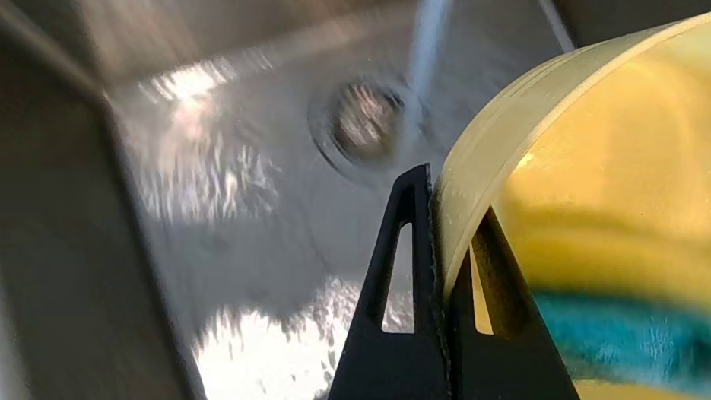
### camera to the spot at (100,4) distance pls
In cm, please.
About 36.8 cm

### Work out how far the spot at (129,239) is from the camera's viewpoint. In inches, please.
About 16.3 in

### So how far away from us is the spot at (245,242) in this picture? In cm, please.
About 45.8 cm

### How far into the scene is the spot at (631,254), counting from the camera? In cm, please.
About 15.7 cm

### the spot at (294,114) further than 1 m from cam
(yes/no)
No

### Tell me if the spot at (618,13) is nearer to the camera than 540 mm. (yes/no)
Yes

